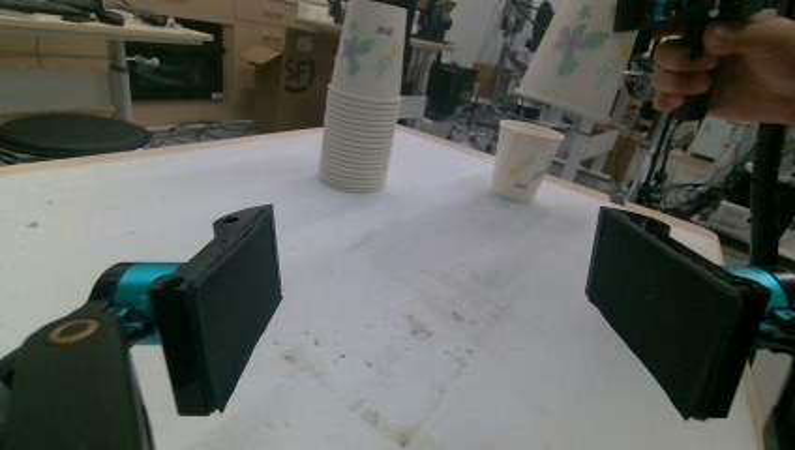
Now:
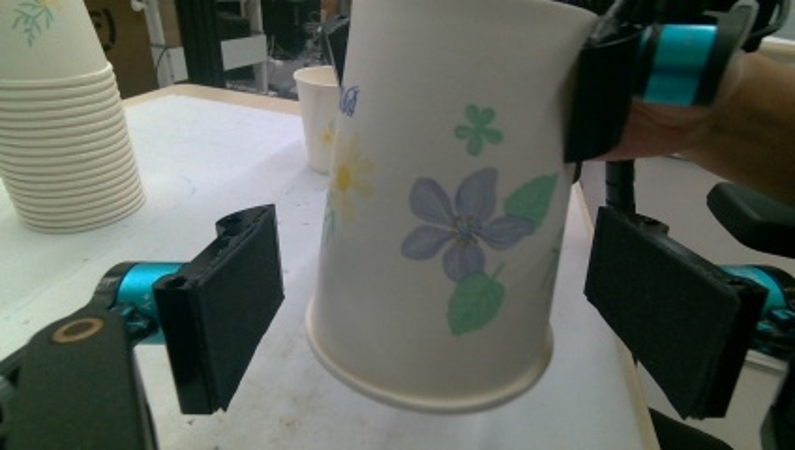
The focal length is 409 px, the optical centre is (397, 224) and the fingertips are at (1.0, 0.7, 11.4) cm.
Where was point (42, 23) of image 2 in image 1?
[386, 68]
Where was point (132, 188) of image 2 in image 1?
[383, 175]
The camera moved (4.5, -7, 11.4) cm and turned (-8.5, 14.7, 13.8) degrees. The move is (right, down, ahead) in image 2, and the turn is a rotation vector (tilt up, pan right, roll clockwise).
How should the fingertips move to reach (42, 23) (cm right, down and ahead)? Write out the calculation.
Same point in image 1: (386, 68)
Lens distortion: small
Corrected for the turn = (386, 68) rotated by (8.5, -14.7, -13.8) degrees = (223, 5)
Parallax in x = 223 - 42 = 181 px
Pixels from centre = 223 - 397 = -174 px
Depth = (focal length · move right - pixels from centre · move ahead) / parallax = (409 · 4.5 - (-174) · 11.4) / 181 = (1840.5 - (-1983.6)) / 181 = 3824.1 / 181 = 21.1 cm
Right of the camera ≈ -18.5 cm
Down from the camera ≈ -10.5 cm
From the fingertips = (right, down, depth) - fingertips = (-18.5, -10.5, 21.1) - (1.0, 0.7, 11.4) = (-19.5, -11.2, 9.7) cm
Would closing now pinch that exact spot? no
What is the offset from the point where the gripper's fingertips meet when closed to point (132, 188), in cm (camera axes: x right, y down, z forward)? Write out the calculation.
Same point in image 1: (383, 175)
Lens distortion: small
Corrected for the turn = (383, 175) rotated by (8.5, -14.7, -13.8) degrees = (253, 127)
Parallax in x = 253 - 132 = 121 px
Pixels from centre = 253 - 397 = -144 px
Depth = (focal length · move right - pixels from centre · move ahead) / parallax = (409 · 4.5 - (-144) · 11.4) / 121 = (1840.5 - (-1641.6)) / 121 = 3482.1 / 121 = 28.8 cm
Right of the camera ≈ -18.9 cm
Down from the camera ≈ -2.6 cm
From the fingertips = (right, down, depth) - fingertips = (-18.9, -2.6, 28.8) - (1.0, 0.7, 11.4) = (-19.9, -3.3, 17.4) cm
Would closing now pinch that exact spot? no
